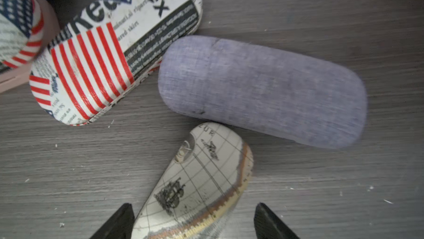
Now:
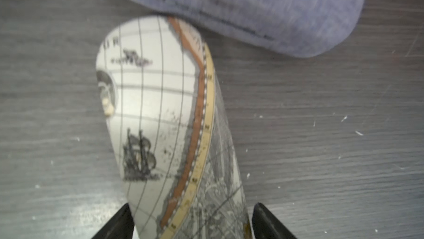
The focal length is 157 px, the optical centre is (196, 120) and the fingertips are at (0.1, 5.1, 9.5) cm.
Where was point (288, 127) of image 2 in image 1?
[317, 197]
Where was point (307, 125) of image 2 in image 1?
[335, 195]
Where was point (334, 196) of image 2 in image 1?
out of view
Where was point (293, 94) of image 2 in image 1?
[319, 169]
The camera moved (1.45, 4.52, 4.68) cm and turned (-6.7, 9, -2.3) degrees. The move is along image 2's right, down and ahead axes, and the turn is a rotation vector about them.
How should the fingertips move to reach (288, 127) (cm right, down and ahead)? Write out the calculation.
In image 1: (317, 197)
Lens distortion: small, but non-square pixels can throw off triangulation
Estimated depth ≈ 11.6 cm
Right of the camera = (x - centre x) × depth / focal length = (288 - 196) × 11.6 / 157 = 6.8 cm
Down from the camera = (y - centre y) × depth / focal length = (127 - 120) × 11.6 / 157 = 0.5 cm
From the fingertips = (right, down, depth) - fingertips = (6.8, 0.5, 11.6) - (0.1, 5.1, 9.5) = (6.7, -4.6, 2.1) cm
Between the fingers? no
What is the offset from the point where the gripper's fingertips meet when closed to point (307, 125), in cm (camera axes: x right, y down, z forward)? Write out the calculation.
In image 1: (335, 195)
Lens distortion: small, but non-square pixels can throw off triangulation
Estimated depth ≈ 11.7 cm
Right of the camera = (x - centre x) × depth / focal length = (307 - 196) × 11.7 / 157 = 8.3 cm
Down from the camera = (y - centre y) × depth / focal length = (125 - 120) × 11.7 / 157 = 0.4 cm
From the fingertips = (right, down, depth) - fingertips = (8.3, 0.4, 11.7) - (0.1, 5.1, 9.5) = (8.2, -4.7, 2.2) cm
Between the fingers? no
